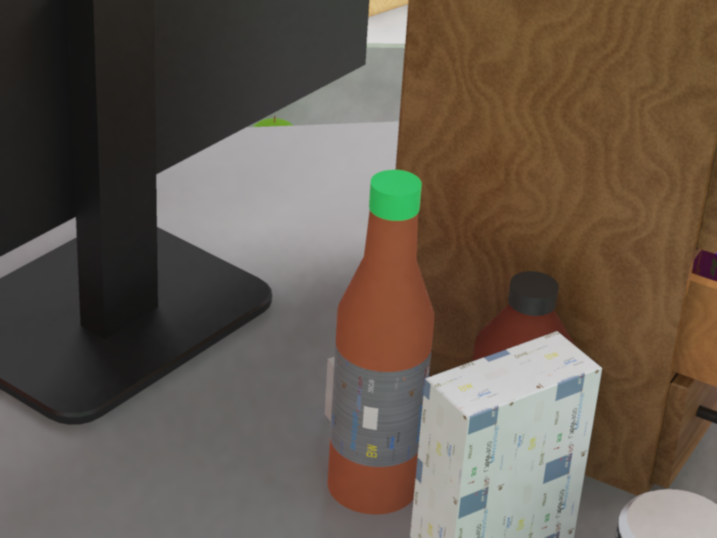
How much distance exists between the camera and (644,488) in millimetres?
1119

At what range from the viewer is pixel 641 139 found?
998 millimetres

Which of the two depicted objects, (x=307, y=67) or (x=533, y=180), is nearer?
(x=533, y=180)

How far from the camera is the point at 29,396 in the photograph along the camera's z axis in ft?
3.815

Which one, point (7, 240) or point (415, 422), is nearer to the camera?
point (415, 422)

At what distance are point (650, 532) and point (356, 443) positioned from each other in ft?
0.731

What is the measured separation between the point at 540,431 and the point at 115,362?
38.2 cm

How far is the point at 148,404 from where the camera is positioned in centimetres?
117.8

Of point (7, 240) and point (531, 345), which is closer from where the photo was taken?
point (531, 345)

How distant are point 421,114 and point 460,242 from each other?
9.0 cm

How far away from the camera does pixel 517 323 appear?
1044 mm

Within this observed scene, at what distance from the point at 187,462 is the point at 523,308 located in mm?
256

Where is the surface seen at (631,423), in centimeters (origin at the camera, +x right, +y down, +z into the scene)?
(17.7, 10.0, 109.9)

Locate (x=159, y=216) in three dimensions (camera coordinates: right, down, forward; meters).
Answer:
(-0.162, -0.042, 1.383)

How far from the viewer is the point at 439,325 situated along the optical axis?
1.145 m

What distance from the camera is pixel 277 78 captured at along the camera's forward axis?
4.312ft

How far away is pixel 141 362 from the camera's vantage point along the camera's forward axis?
1.201m
